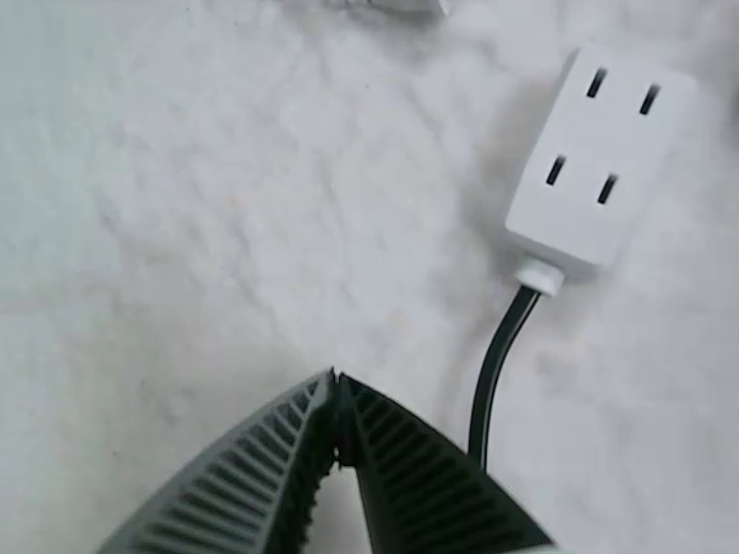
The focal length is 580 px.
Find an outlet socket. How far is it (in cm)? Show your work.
Pixel: (594, 167)
Edge pixels: (552, 261), (636, 65)
Size in pixels = √((636 - 552)² + (261 - 65)²) = 213 px
Real size ≈ 4.3 cm
Distance from the camera = focal length · real size / size in pixels = 580 · 4.3 / 213 = 11.7 cm
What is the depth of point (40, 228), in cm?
18.0
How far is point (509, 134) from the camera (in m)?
0.143
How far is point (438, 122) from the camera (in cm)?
14.8
